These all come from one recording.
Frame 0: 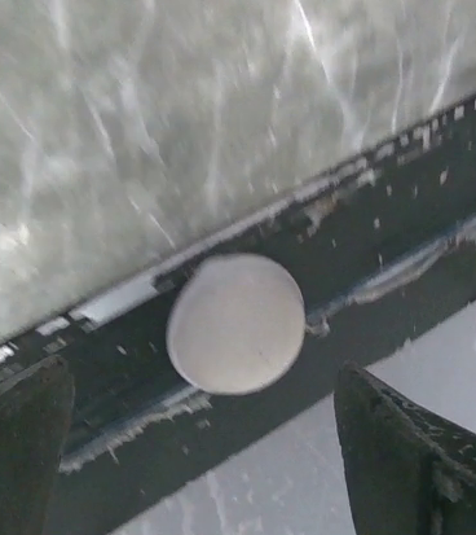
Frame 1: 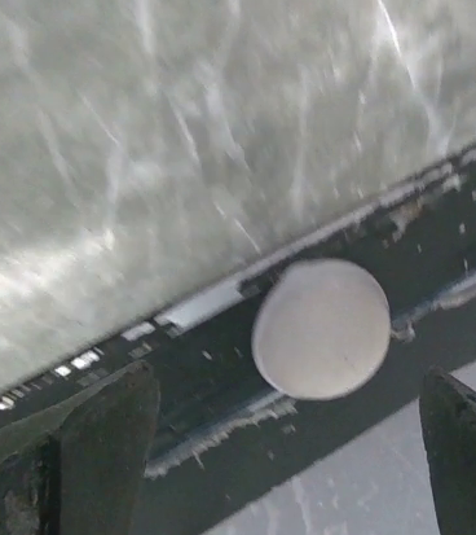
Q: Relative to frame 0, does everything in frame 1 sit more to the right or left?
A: right
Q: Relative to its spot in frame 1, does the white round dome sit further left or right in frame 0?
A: left
